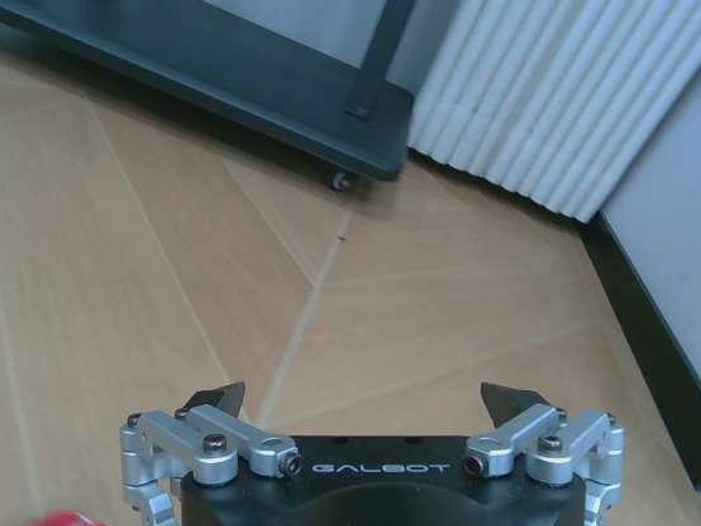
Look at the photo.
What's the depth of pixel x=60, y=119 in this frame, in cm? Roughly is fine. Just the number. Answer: 61
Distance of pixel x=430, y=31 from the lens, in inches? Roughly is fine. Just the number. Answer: 38
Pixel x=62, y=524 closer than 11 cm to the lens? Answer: no
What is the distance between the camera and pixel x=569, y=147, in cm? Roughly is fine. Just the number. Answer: 89
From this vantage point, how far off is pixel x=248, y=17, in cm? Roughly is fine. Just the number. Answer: 102
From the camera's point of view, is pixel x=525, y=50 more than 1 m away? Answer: no
